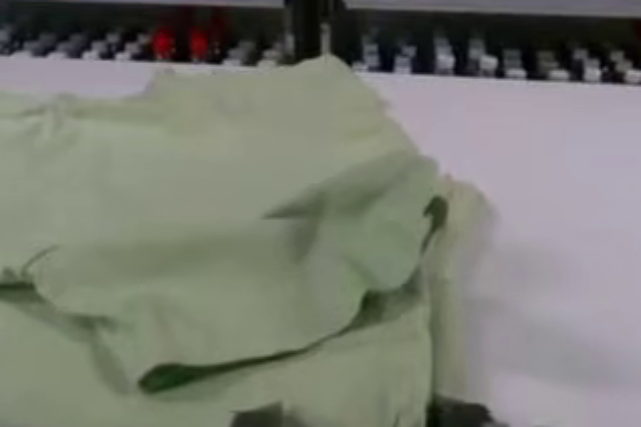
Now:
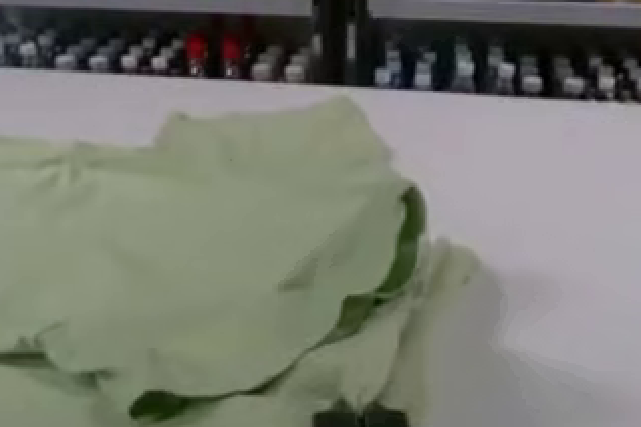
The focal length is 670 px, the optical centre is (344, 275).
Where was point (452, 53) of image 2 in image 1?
[432, 46]
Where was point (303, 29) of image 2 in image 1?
[274, 25]
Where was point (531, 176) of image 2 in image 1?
[529, 162]
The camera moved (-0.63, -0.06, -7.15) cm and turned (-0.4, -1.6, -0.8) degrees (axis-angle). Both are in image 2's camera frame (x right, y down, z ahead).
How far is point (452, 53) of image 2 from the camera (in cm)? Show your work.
Same point in image 1: (432, 46)
Lens distortion: small
With the camera's turn undone = (432, 46) rotated by (0.4, 1.6, 0.8) degrees = (455, 41)
Disparity in y = 41 - 53 = -12 px
Pixels from centre = 41 - 275 = -234 px
Depth = (focal length · move down - pixels from centre · move ahead) / disparity = (670 · (-0.06) - (-234) · (-7.15)) / (-12) = (-40.2 - 1673.1) / (-12) = -1713.3 / (-12) = 142.8 cm
